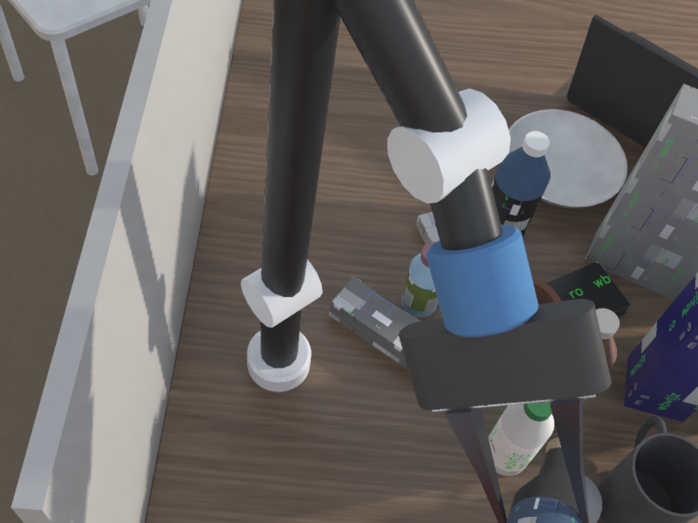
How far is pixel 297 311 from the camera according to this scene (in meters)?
0.900

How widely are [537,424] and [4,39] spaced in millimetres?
1748

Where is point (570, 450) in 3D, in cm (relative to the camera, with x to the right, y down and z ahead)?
(16.4, 14.0, 62.4)

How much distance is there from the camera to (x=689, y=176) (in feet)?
3.166

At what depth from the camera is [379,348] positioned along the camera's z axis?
1.055 meters

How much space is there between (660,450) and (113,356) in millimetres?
606

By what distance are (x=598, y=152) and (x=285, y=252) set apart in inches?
25.69

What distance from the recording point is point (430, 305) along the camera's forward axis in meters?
1.067

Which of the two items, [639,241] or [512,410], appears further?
[639,241]

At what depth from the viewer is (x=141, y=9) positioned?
2.302 meters

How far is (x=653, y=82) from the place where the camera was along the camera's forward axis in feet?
3.810

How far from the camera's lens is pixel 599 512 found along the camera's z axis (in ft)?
3.019

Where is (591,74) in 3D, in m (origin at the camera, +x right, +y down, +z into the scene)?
(0.356, -0.274, 1.235)

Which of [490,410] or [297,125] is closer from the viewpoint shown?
[297,125]

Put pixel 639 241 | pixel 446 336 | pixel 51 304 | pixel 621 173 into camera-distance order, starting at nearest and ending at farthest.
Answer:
1. pixel 446 336
2. pixel 639 241
3. pixel 621 173
4. pixel 51 304

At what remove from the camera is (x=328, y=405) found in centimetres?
101.3

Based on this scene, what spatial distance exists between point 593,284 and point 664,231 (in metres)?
0.114
